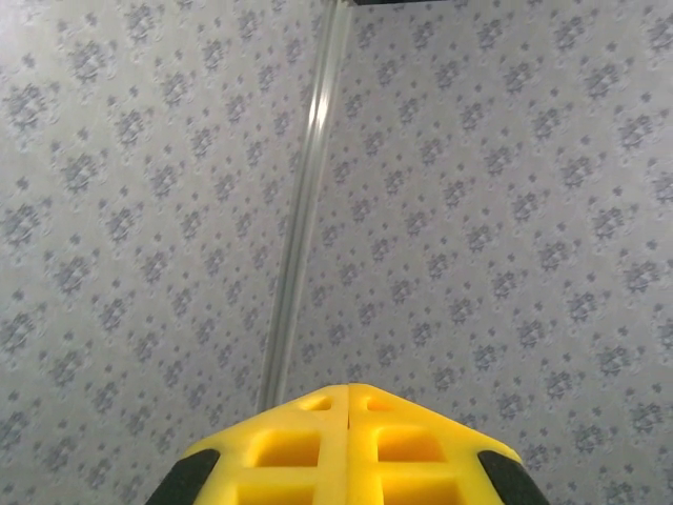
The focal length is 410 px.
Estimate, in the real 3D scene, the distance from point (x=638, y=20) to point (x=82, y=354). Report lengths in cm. Somewhere around 88.4 cm.
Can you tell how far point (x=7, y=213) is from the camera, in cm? 44.6 cm, roughly.
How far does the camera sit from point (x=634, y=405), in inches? It's about 23.3 in away.
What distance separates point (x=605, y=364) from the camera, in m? Maybe 0.608 m.
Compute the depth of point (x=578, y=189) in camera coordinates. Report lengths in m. 0.611 m from the camera.
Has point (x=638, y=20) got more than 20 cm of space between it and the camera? yes
